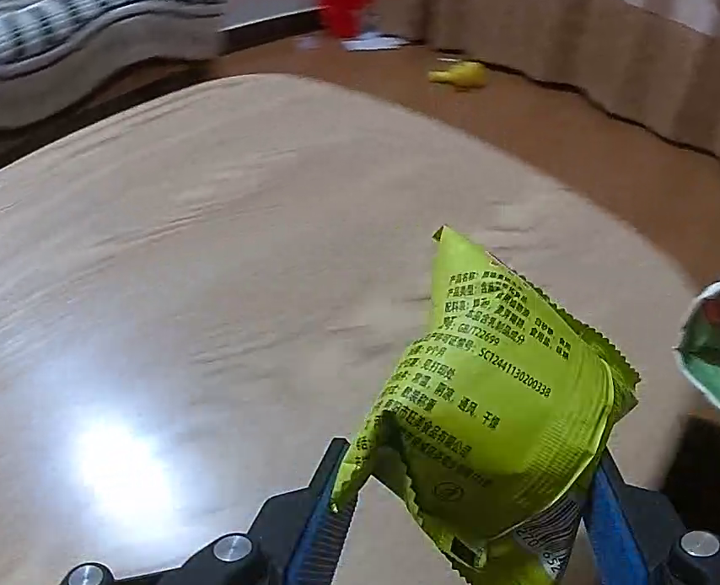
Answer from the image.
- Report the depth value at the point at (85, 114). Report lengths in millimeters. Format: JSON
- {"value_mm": 913}
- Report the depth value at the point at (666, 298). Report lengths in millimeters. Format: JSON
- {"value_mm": 268}
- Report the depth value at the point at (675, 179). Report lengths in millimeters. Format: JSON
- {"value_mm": 1280}
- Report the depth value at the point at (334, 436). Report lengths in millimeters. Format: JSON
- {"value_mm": 206}
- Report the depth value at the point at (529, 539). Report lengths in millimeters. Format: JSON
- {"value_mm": 94}
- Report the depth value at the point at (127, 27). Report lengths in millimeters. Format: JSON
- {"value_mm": 878}
